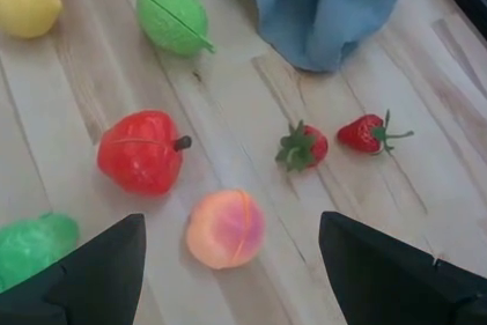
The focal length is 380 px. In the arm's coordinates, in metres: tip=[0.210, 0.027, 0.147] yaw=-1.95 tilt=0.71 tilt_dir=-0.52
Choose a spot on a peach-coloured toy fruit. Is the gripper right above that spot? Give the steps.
Peach-coloured toy fruit: at (226, 229)
Spot straight below the gripper: (183, 267)
Gap right in the picture ~ 0.023 m
Gap up in the picture ~ 0.021 m
Picture right, in the arm's axes = (cos(yaw), sin(yaw)) = (cos(-1.95), sin(-1.95)) = (-0.370, -0.929)
Picture up, in the arm's axes = (-sin(yaw), cos(yaw)) = (0.929, -0.370)
Move = gap right * picture right + gap up * picture up = 0.023 * (-0.370, -0.929) + 0.021 * (0.929, -0.370) = (0.011, -0.029) m
New position = tip + move = (0.210, 0.027) + (0.011, -0.029) = (0.221, -0.002) m
Distance to move = sqrt(0.011**2 + (-0.029)**2) = 0.031 m
Lined up (within 0.02 m)? 0.031 >= 0.02, so no
